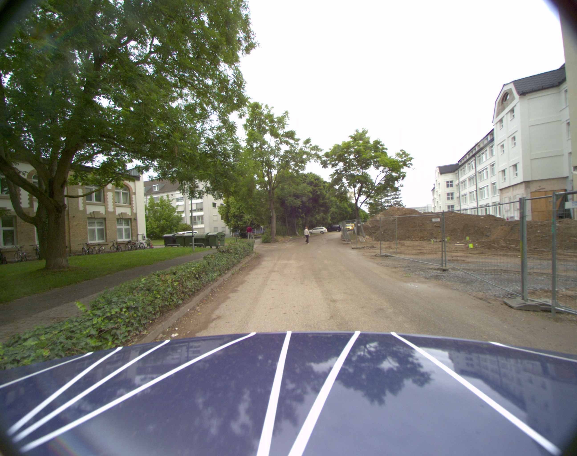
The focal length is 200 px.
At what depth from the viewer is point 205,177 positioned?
5703 millimetres

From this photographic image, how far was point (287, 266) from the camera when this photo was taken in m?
9.21

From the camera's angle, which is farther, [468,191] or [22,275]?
[468,191]

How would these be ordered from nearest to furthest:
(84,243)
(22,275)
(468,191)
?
1. (22,275)
2. (84,243)
3. (468,191)

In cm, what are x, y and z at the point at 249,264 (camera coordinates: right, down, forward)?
(-193, 166, 980)

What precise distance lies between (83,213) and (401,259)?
24.7 metres

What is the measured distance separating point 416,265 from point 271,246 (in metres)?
12.9

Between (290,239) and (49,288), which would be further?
(290,239)

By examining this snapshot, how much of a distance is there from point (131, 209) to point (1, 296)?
18255 mm

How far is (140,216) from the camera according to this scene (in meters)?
21.5

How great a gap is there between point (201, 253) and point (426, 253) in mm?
14047

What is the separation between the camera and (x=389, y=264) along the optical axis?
29.6 ft

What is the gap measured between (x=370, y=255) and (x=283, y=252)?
5852 mm

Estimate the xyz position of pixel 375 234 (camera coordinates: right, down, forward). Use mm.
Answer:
(10042, 453, 23739)

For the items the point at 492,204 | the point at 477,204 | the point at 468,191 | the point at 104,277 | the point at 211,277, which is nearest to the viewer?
the point at 211,277

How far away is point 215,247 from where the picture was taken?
56.3ft

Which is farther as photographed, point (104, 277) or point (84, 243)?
point (84, 243)

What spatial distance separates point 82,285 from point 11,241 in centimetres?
1619

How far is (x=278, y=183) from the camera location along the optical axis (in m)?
19.5

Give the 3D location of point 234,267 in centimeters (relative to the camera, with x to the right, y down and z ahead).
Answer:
(-214, 147, 791)

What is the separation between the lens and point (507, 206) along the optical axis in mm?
30420

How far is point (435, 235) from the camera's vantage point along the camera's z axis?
1596 cm

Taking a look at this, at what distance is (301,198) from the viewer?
2530 cm
